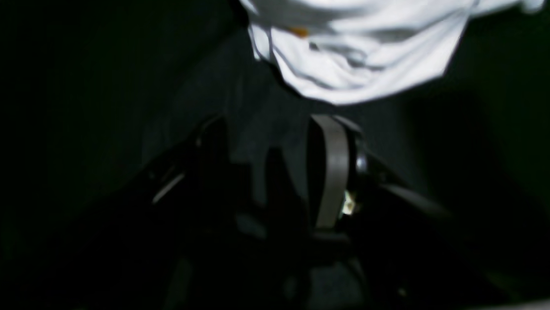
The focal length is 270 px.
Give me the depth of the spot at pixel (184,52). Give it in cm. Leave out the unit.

27.8

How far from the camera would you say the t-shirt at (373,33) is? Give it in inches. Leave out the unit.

7.8

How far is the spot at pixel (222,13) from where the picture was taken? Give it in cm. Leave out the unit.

28.2

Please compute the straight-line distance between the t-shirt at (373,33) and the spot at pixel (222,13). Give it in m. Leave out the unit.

0.164

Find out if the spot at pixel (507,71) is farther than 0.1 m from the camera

Yep.

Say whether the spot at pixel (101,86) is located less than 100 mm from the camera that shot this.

Nope.

